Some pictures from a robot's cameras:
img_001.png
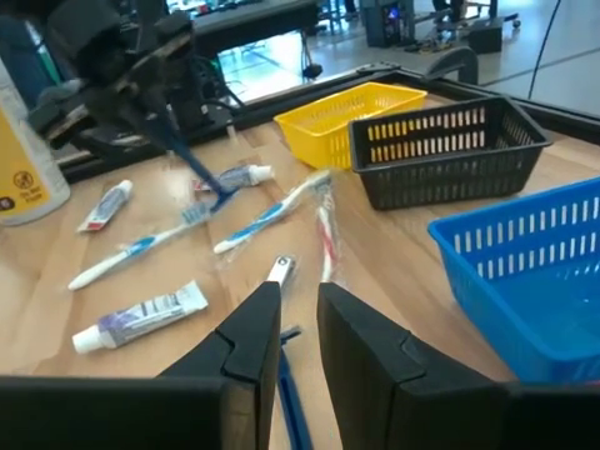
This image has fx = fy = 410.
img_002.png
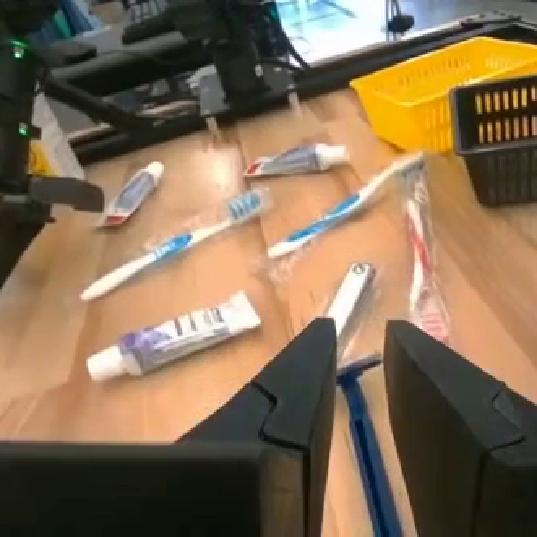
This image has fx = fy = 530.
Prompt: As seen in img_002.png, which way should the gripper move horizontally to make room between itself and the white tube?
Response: right

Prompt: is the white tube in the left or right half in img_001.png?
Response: left

